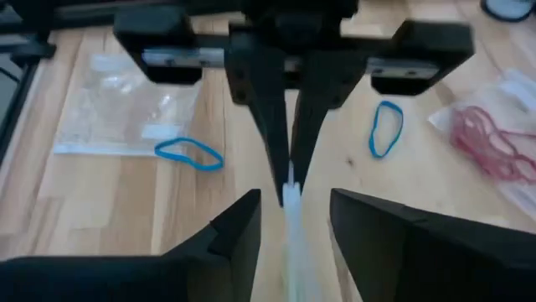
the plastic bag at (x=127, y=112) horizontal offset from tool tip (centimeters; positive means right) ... -19.0
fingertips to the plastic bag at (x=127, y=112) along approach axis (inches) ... 9.4
